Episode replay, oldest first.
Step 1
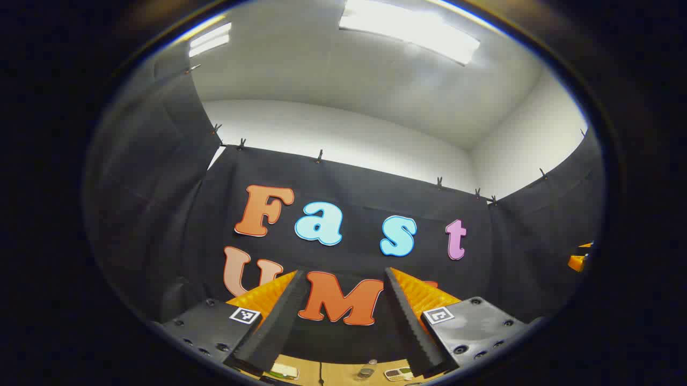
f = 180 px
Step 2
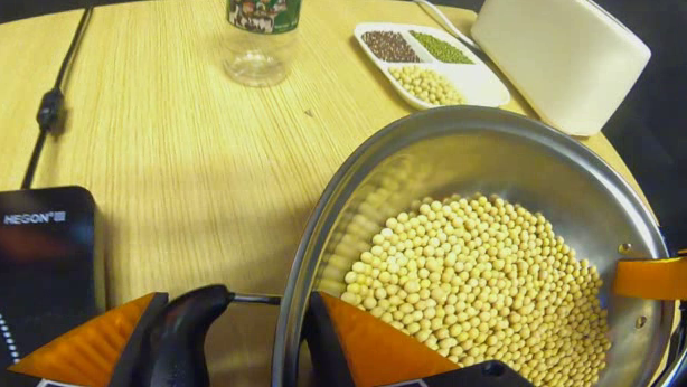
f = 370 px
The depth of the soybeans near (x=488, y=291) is 20.9 centimeters.
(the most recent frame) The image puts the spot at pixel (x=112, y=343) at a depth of 8.8 centimeters.
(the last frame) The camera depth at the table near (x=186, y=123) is 24.7 centimeters.
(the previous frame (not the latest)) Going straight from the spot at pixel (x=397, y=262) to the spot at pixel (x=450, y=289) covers 26.7 centimeters.
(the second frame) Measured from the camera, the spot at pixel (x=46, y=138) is 19.5 centimeters away.
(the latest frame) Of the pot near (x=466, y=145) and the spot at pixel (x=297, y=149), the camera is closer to the pot near (x=466, y=145).
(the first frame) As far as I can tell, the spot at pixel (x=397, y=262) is 56.2 centimeters from the camera.
